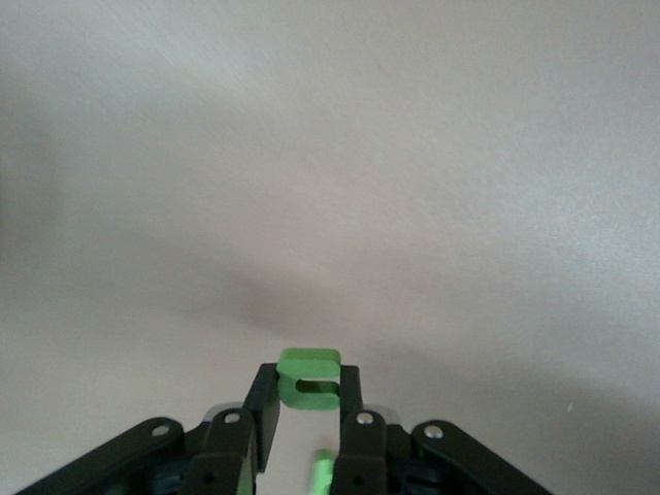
Of point [323, 427] and point [215, 66], the shallower in depth is point [215, 66].
Comparing point [58, 282] and point [420, 432], the more distant object is point [58, 282].
Point [472, 70] has a depth from the camera of 19 cm.
Measured from the camera, point [584, 122] is 19 cm away.
